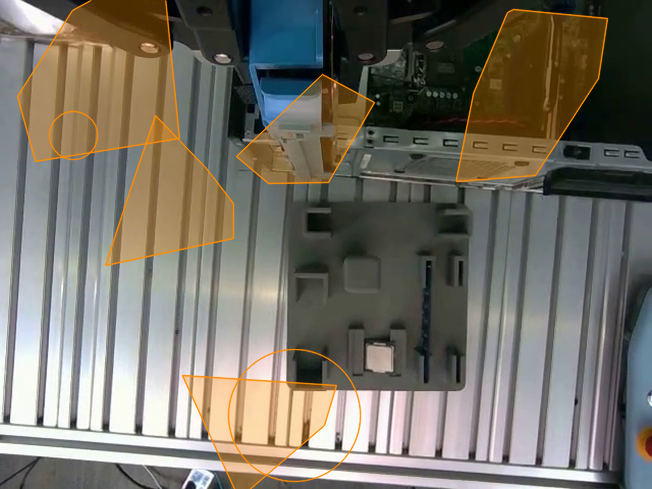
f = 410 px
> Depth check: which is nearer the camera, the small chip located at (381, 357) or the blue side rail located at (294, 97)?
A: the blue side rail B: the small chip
A
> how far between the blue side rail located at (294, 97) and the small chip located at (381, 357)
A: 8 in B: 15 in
B
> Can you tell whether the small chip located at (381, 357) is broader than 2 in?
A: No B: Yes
A
